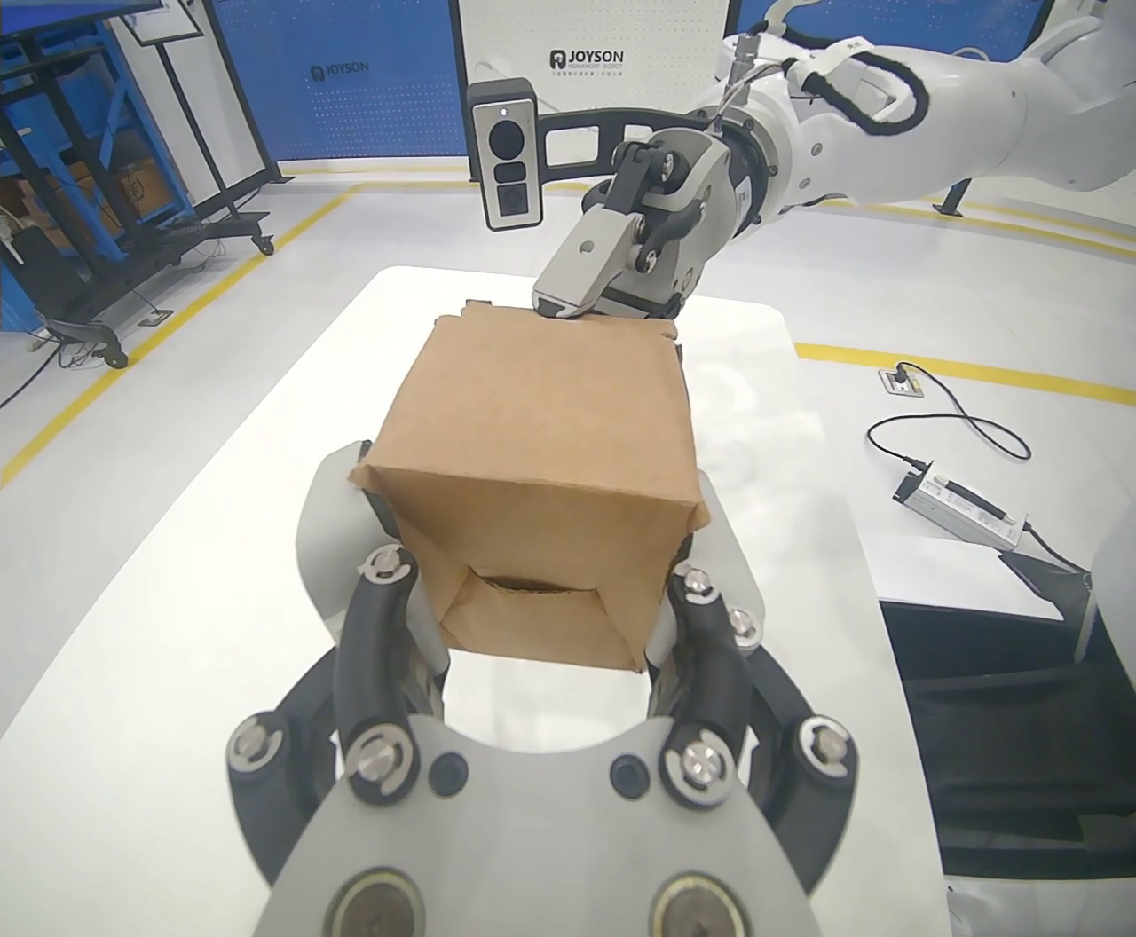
[INFO] breadth of the carton near [541, 429]: 80 mm.
[INFO] longest extent of the carton near [541, 429]: 114 mm.
